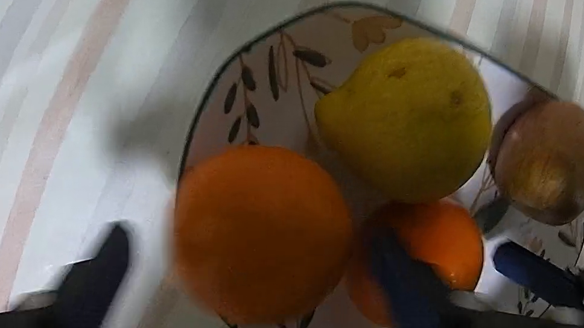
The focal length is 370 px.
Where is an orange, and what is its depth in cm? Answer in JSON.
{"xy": [262, 220], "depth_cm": 10.1}
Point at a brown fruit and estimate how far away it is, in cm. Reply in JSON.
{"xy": [546, 163], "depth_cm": 12.7}
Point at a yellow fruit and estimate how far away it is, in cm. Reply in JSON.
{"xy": [409, 122], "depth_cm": 10.5}
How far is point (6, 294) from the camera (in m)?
0.15
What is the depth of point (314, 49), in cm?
14.4
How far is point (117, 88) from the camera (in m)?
0.15
